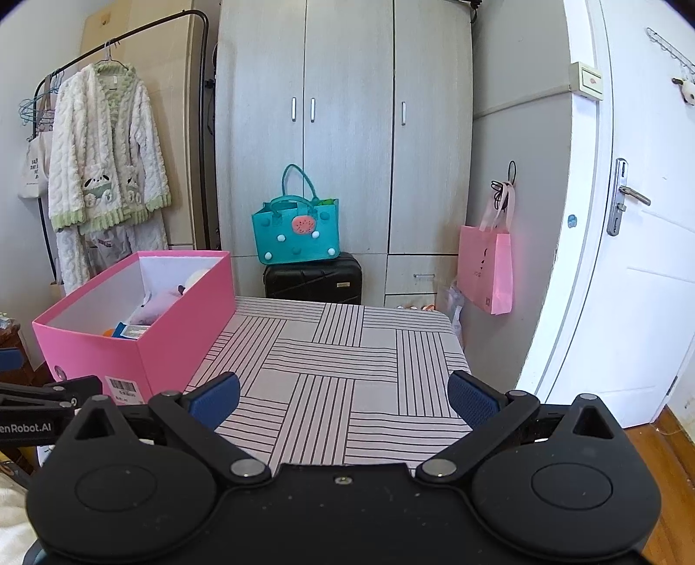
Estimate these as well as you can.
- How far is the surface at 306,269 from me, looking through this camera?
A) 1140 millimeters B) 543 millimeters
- A)
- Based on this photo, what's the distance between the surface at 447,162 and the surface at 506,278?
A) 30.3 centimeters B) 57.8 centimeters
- B)
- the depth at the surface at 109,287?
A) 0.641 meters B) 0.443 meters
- B)
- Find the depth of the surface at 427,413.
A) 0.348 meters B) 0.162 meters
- A)
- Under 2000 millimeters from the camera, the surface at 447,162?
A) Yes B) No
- A)
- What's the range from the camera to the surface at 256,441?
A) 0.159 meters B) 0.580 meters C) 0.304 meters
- C)
